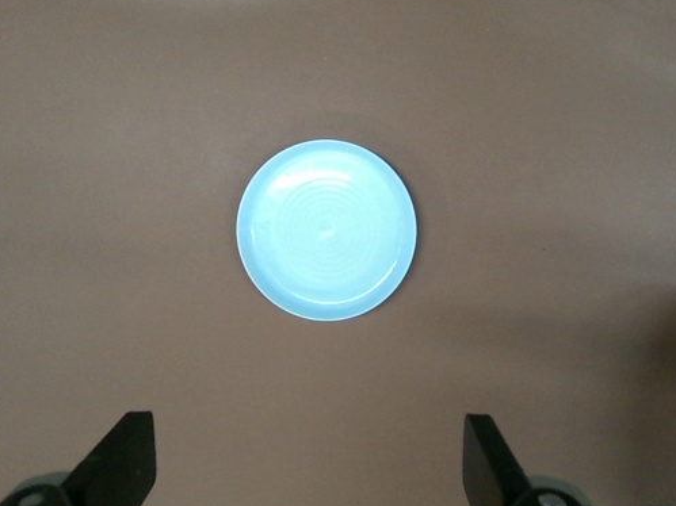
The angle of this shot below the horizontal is 81 deg.
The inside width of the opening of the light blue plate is 17.2 cm.
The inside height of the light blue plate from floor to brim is 1.1 cm.
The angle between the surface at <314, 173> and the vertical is 83 deg.
